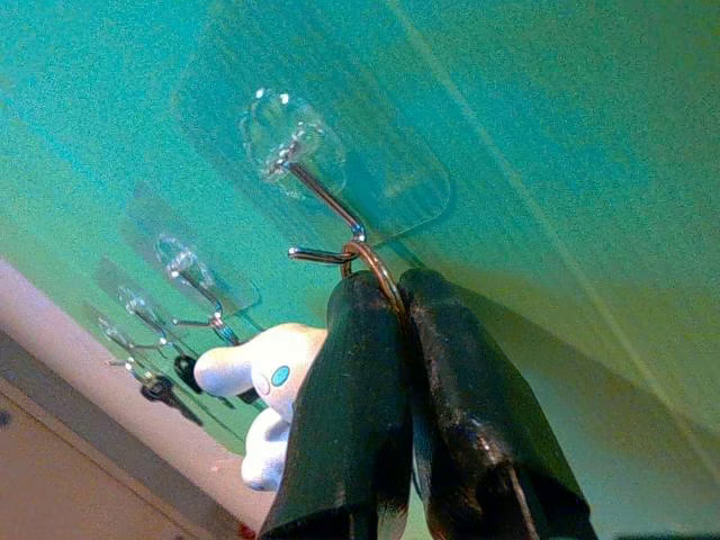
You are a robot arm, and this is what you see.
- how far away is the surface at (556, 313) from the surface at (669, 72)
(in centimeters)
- Taking depth into account, the surface at (669, 72) and the surface at (556, 313) are 4.9 centimeters apart.
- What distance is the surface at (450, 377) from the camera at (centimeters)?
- Relative to the camera, the surface at (450, 377) sits at a depth of 6.5 centimeters.
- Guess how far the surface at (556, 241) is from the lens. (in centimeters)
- The camera sees the surface at (556, 241) at a depth of 8.4 centimeters.
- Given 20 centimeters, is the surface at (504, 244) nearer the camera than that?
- Yes.
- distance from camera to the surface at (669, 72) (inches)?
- The camera is separated from the surface at (669, 72) by 2.4 inches.
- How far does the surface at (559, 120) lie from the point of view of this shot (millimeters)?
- The estimated depth of the surface at (559, 120) from the camera is 70 millimeters.
